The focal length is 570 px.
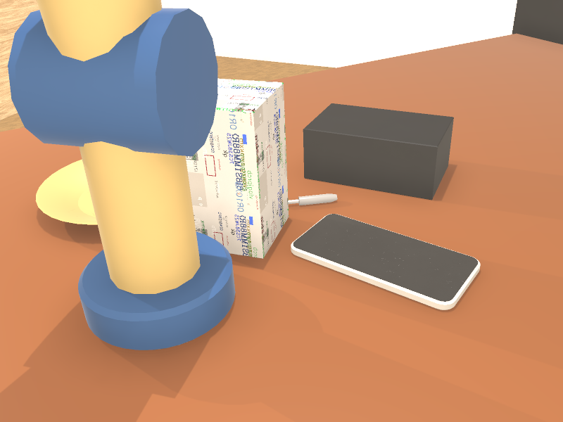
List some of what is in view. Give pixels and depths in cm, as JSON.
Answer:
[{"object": "plug", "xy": [314, 199], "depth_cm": 58.7}, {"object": "box", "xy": [378, 149], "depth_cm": 58.8}, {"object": "phone", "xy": [388, 260], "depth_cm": 48.6}]

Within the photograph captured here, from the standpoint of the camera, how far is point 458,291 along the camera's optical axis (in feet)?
1.465

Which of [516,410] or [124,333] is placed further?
[124,333]

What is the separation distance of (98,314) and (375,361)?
0.651 feet

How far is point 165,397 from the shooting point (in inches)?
14.81

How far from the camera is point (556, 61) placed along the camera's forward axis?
99.7 cm

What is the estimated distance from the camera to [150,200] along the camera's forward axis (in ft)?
1.249

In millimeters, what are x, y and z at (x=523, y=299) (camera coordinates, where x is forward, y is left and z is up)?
(447, -190, -70)

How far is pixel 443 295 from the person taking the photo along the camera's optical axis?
44.3 centimetres

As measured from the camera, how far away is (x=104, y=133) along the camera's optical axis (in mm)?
345

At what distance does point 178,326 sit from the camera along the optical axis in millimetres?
406

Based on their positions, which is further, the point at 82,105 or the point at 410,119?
the point at 410,119

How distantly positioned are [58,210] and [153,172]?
0.246m

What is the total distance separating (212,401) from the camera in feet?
1.220

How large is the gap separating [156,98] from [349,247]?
9.74 inches

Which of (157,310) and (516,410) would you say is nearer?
(516,410)

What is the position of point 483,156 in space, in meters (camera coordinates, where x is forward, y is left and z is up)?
(0.676, -0.240, 0.065)

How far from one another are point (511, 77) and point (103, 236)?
2.514ft
